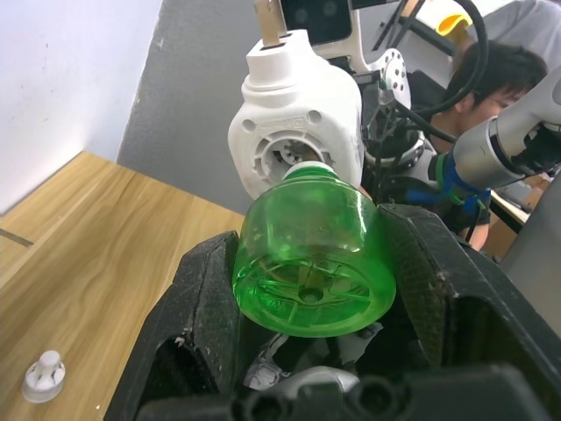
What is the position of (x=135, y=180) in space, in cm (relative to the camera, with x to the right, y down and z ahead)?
(-18.3, -3.7, 42.9)

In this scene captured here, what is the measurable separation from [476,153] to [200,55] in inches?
17.49

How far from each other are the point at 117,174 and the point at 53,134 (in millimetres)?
84

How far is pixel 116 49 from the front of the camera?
1.366 ft

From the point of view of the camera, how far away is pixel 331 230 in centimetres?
8.9

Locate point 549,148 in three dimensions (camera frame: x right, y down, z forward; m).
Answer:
(0.211, -0.048, 0.265)

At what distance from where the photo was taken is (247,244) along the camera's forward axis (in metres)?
0.097

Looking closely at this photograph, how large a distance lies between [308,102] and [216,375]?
9.8 cm

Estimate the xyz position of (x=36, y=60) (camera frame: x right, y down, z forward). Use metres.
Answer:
(-0.202, -0.123, 0.278)

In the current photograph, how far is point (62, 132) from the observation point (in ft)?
1.197

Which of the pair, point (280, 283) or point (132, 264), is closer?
point (280, 283)

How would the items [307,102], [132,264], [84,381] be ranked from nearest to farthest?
[307,102]
[84,381]
[132,264]

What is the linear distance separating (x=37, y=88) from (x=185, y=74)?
30.8 cm

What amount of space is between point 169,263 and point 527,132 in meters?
0.350

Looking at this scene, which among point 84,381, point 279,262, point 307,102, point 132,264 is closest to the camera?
point 279,262

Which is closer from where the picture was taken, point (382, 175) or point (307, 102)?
point (307, 102)

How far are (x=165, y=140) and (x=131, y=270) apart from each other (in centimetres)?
37.3

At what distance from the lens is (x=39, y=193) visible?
13.58 inches

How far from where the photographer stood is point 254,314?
0.337 ft

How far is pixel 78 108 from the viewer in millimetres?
380

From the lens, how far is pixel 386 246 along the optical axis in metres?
0.095

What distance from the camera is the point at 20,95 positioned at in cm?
27.5
